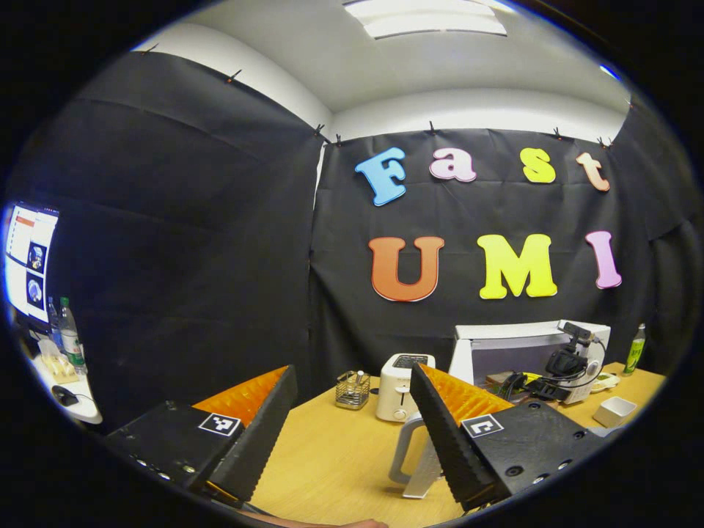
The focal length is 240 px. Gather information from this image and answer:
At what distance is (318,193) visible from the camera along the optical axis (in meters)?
1.155

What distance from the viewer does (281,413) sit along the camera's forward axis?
10.0cm

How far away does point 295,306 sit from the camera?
955mm

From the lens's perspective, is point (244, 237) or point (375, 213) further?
point (375, 213)

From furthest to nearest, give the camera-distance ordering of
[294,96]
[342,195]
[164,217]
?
1. [294,96]
2. [342,195]
3. [164,217]

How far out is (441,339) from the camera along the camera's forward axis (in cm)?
81.3

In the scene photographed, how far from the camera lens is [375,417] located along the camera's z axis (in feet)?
1.418

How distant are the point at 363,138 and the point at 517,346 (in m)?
1.348

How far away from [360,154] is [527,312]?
1.194 m

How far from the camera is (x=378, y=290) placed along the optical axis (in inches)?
37.19

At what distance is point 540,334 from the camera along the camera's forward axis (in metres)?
0.371

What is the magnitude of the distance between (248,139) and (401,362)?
42.26 inches

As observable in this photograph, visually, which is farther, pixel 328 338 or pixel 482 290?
pixel 328 338

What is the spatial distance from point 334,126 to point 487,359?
2420 mm

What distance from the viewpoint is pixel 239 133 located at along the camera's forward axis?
75.9 cm

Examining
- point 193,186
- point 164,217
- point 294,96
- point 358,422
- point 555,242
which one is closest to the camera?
point 358,422

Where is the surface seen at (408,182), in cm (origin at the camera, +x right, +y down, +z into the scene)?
(26.3, -43.8, 103.0)

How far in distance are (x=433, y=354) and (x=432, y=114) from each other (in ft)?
6.671

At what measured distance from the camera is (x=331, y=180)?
1155 mm

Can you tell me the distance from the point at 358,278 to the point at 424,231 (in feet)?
1.185

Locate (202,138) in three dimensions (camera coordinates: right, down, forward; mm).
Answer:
(-562, -529, 622)

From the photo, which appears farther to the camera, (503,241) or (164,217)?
(503,241)

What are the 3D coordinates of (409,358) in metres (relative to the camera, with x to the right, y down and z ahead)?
(0.139, 0.260, 0.516)
